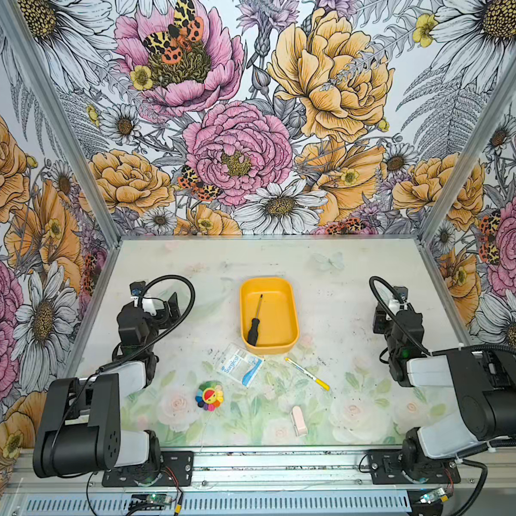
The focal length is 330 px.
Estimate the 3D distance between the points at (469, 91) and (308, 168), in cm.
47.0
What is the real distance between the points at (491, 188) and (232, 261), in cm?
82.2
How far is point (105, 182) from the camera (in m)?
1.088
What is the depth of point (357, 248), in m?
1.228
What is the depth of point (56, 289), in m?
0.924
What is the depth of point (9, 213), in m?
0.746
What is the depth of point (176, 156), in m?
1.023
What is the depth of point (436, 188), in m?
1.123
